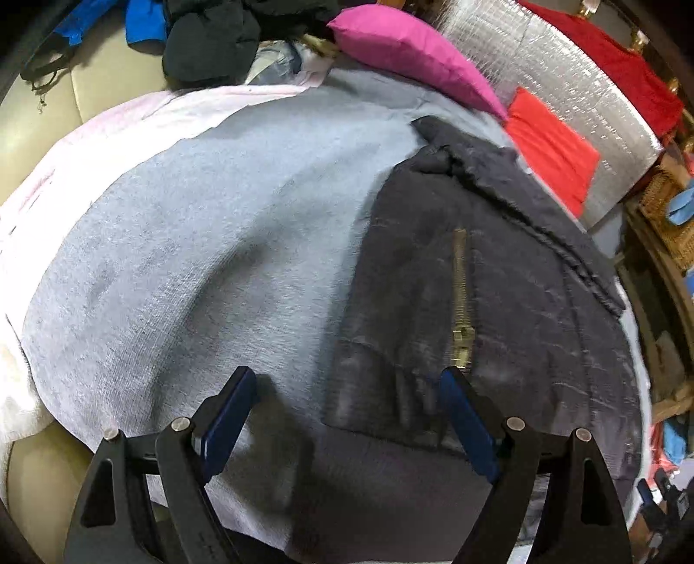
> Which one is more in the foreground, point (x=232, y=461) or point (x=258, y=319)?
a: point (x=232, y=461)
b: point (x=258, y=319)
a
> Distance to point (x=331, y=80) exceeds distance to point (x=150, y=368) by how much?
a: 7.8 in
b: 11.5 in
c: 16.9 in
b
> Along the viewing direction, how far away is point (x=322, y=146)?
a: 5.3 in
b: 9.0 in
c: 26.5 in
d: 15.5 in
b
